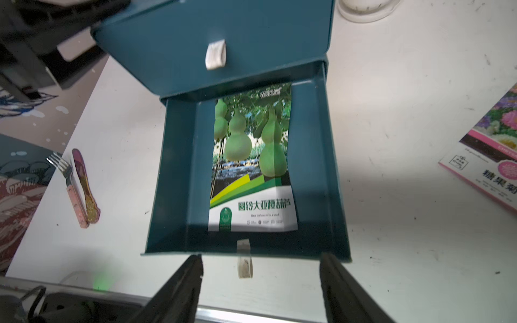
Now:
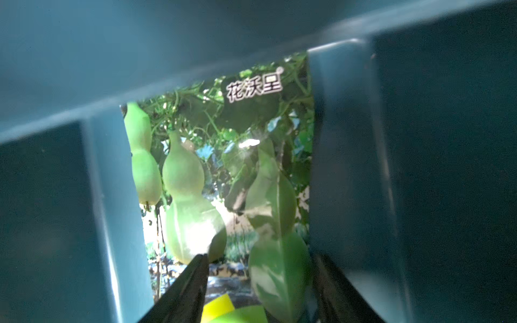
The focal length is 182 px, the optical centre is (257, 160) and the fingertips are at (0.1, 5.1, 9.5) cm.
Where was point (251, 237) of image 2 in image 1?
[262, 146]
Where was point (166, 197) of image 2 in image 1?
[228, 134]
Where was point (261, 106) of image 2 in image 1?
[272, 98]
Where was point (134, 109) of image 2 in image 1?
[220, 102]
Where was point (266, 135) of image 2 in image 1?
[272, 107]
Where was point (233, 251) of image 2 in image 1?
[253, 154]
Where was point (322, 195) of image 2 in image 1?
[293, 134]
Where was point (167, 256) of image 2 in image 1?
[223, 160]
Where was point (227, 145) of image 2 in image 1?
[257, 112]
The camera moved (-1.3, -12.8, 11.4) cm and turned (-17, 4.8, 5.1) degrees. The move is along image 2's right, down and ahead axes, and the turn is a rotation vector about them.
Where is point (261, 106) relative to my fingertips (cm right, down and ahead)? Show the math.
Same point in image 1: (272, 98)
Lens distortion: small, but non-square pixels can throw off triangulation
Depth ≈ 9.0 cm
Right of the camera ≈ 0.2 cm
Down from the camera ≈ -2.5 cm
From the fingertips = (right, down, depth) − fingertips = (0.2, -2.5, 9.0) − (0.1, 5.1, 9.5) = (0.1, -7.6, -0.5) cm
Would the fingertips close on that exact spot? no
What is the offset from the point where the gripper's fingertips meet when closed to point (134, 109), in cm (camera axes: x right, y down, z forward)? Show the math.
Same point in image 1: (220, 102)
Lens distortion: small, but non-square pixels can throw off triangulation
Depth ≈ 11.1 cm
Right of the camera ≈ -7.5 cm
Down from the camera ≈ -2.9 cm
From the fingertips = (right, down, depth) − fingertips = (-7.5, -2.9, 11.1) − (0.1, 5.1, 9.5) = (-7.6, -8.0, 1.6) cm
Would the fingertips close on that exact spot? no
